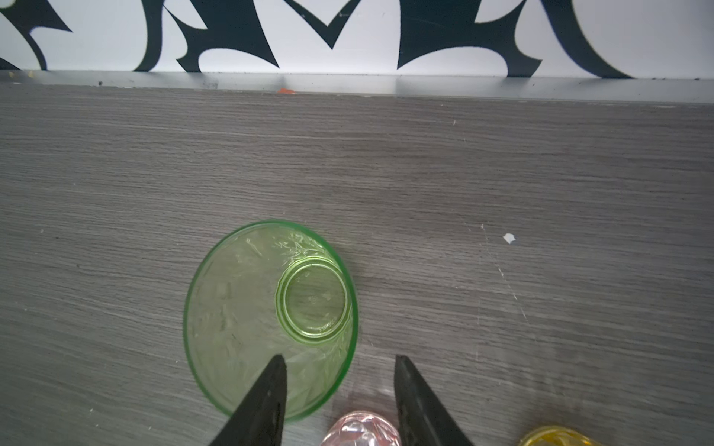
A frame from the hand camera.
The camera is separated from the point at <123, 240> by twenty-four centimetres.
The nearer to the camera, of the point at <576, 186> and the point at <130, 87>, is the point at <576, 186>.
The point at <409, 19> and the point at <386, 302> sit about twenty-one centimetres from each other.
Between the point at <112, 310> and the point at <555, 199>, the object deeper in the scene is the point at <112, 310>.
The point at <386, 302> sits nineteen centimetres from the camera.
